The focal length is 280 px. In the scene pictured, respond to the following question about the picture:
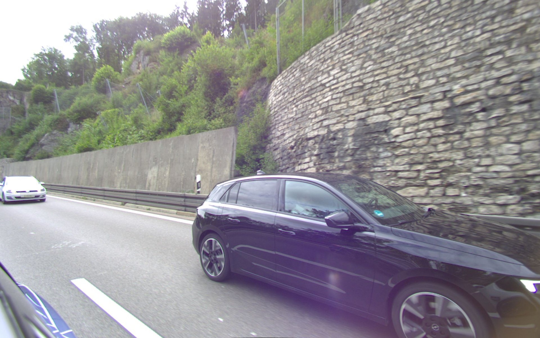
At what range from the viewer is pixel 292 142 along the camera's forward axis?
883 cm

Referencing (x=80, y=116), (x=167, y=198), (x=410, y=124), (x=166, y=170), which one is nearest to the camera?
(x=410, y=124)

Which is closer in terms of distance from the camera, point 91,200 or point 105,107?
point 91,200

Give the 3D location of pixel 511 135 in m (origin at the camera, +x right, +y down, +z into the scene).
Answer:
(4.28, -0.55, 4.89)

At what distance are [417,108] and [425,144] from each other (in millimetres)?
815

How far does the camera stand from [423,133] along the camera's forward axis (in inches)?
230

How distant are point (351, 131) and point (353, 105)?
1.29m

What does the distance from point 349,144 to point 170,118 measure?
18011 mm

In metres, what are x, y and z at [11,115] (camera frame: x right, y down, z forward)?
(-63.54, -12.81, 70.25)

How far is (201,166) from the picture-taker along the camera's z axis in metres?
10.5

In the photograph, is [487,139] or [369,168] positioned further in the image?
[369,168]

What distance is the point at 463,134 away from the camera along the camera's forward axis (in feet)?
17.5

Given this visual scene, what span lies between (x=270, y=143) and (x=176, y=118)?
40.2 ft

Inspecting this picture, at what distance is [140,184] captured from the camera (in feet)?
45.1

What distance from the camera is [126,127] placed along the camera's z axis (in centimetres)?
2745

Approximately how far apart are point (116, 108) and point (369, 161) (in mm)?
37286

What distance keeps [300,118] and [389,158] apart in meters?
3.71

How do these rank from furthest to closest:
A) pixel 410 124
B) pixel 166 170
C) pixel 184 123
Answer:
pixel 184 123 → pixel 166 170 → pixel 410 124

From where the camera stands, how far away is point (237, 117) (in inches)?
556

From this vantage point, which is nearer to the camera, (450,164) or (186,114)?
(450,164)

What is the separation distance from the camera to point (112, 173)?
16.4 meters

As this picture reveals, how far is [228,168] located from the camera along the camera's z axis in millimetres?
9507

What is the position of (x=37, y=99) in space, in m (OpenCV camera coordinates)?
(-57.40, -16.86, 70.62)
